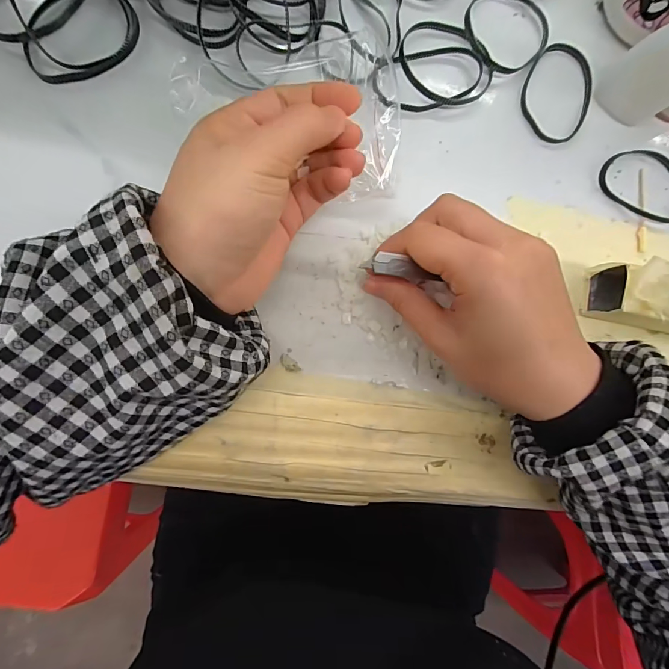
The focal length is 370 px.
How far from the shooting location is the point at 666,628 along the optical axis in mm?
233

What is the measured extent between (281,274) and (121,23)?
0.572 feet

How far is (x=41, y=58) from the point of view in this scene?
0.205m

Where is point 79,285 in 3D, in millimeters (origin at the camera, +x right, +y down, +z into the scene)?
(-91, -17, 131)

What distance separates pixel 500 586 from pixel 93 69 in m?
1.054

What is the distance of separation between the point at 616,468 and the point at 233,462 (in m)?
0.187

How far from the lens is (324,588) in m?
0.274

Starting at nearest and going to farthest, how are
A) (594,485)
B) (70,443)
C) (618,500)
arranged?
(70,443) < (594,485) < (618,500)

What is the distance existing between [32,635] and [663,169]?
1.395 meters

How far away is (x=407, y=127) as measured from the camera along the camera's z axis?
240 mm

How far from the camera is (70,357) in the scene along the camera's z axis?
138 mm

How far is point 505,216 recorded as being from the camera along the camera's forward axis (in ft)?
0.818

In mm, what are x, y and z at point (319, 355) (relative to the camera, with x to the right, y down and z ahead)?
(-9, 13, 229)

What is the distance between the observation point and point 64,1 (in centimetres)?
20.6

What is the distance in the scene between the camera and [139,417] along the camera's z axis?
15.4cm

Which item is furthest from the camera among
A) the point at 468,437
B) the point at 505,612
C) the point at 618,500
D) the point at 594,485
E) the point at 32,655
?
the point at 32,655

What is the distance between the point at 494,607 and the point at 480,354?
2.831 feet

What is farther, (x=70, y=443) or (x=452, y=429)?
(x=452, y=429)

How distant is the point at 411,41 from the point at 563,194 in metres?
0.144

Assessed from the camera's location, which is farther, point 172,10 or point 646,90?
point 646,90

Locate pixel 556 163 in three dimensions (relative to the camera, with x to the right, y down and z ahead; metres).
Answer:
(0.151, -0.117, 0.255)

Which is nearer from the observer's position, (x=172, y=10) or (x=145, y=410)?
(x=145, y=410)

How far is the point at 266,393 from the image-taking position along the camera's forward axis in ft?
0.717
